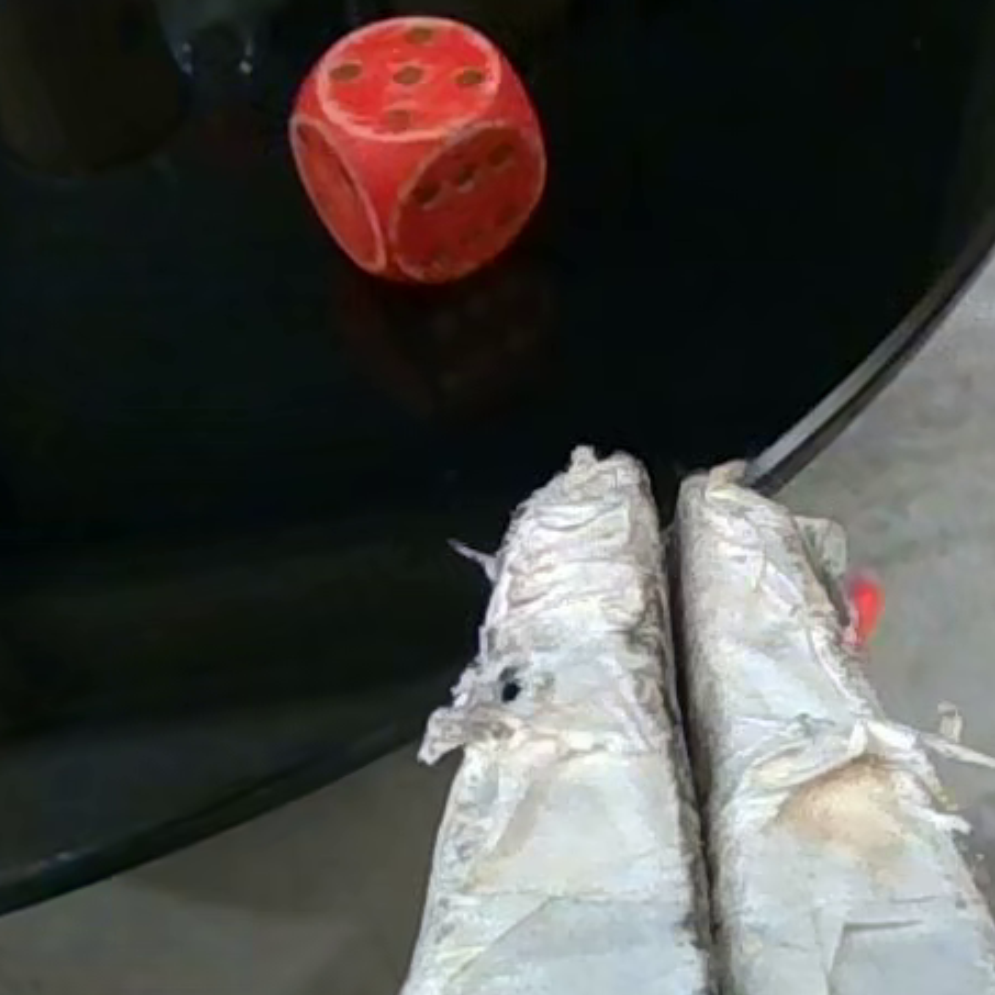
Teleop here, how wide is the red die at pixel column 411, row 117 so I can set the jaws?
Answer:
6.2 cm
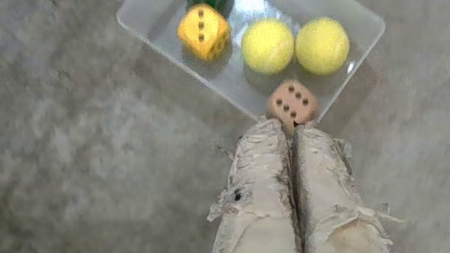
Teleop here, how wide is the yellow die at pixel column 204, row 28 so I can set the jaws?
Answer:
6.0 cm
